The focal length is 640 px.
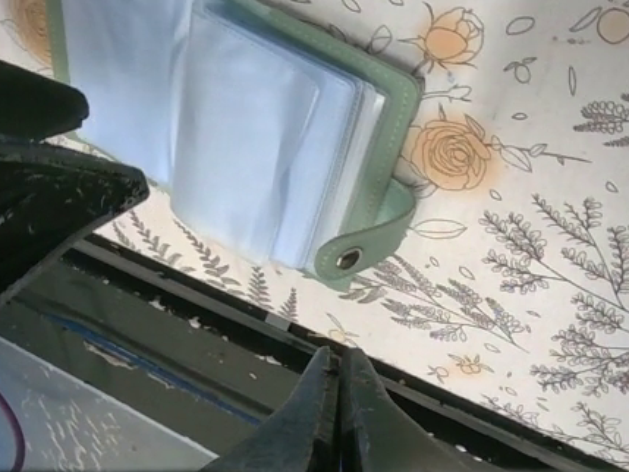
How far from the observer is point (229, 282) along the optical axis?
1.039 feet

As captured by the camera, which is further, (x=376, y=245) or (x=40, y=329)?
(x=40, y=329)

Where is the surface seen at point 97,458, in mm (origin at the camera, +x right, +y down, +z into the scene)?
(-187, 192, 543)

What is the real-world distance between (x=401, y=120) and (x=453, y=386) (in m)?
0.126

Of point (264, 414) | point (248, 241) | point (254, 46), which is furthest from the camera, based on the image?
point (264, 414)

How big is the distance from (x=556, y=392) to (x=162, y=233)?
200mm

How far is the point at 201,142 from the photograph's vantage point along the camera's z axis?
0.826ft

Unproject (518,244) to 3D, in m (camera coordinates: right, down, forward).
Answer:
(0.072, 0.003, 0.222)

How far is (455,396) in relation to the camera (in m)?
0.280

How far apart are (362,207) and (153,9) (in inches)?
4.18

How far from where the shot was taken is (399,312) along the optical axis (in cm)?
26.9

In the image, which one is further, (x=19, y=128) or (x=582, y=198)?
(x=19, y=128)

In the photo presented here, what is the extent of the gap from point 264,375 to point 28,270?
6.61 inches

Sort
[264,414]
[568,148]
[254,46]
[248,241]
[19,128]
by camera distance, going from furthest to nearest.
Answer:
[264,414] > [248,241] > [19,128] > [254,46] > [568,148]

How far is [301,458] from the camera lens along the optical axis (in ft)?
0.266

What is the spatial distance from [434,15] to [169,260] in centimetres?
19.6

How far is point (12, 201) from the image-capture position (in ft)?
0.632

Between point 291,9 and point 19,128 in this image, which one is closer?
point 291,9

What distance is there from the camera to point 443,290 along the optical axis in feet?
0.820

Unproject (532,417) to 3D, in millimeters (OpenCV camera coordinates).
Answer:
(93, 77, 261)

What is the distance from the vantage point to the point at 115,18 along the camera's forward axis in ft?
0.832

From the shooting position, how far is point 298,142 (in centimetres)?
22.9

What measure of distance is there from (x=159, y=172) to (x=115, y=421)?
261mm
